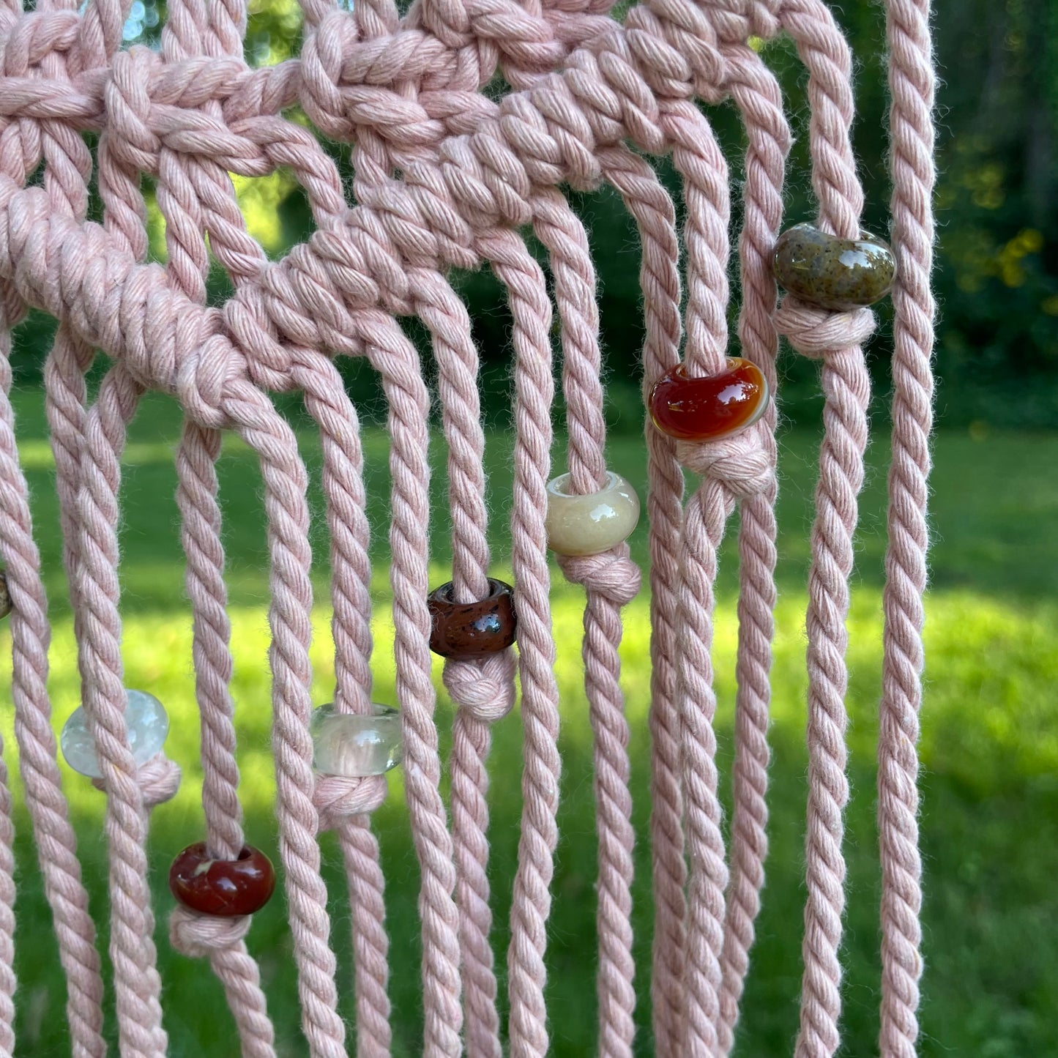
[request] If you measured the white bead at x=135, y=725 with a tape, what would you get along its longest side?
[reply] 0.6 in
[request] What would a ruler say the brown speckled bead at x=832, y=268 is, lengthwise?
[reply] 0.5 in
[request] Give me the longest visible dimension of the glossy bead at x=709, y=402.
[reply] 0.5 in
